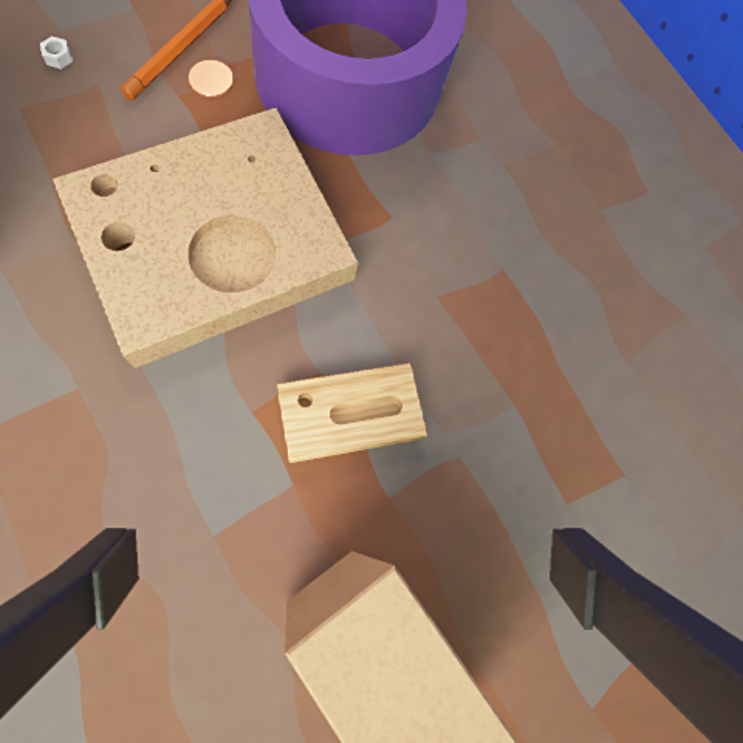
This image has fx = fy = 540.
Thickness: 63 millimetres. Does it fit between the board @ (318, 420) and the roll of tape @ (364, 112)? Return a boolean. True
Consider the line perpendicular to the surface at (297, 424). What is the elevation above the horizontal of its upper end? ~90 deg
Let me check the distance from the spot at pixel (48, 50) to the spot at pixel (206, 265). ~155 millimetres
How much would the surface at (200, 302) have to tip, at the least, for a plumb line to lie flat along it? ~90 deg
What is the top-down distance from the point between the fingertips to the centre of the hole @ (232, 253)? ~132 millimetres
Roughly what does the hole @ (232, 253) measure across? ~39 millimetres
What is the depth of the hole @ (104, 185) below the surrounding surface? ~10 millimetres
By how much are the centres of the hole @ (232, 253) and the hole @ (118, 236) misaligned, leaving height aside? ~51 millimetres
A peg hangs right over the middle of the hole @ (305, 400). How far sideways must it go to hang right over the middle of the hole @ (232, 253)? ~75 millimetres
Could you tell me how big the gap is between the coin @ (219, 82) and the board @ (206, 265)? ~32 millimetres
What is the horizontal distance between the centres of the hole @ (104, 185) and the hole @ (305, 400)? ~136 millimetres
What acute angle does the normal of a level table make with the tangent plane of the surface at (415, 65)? ~89 deg
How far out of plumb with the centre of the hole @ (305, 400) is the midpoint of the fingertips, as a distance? ~60 millimetres
